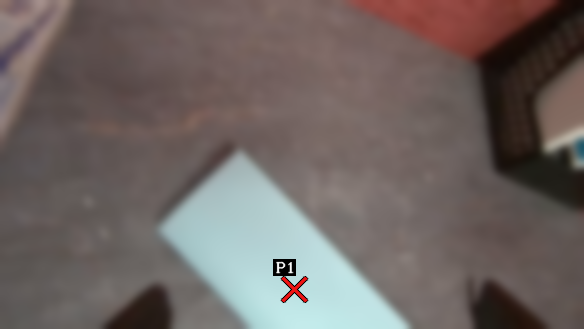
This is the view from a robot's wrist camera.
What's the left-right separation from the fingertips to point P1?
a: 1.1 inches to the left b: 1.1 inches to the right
a
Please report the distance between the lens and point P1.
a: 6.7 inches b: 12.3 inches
b
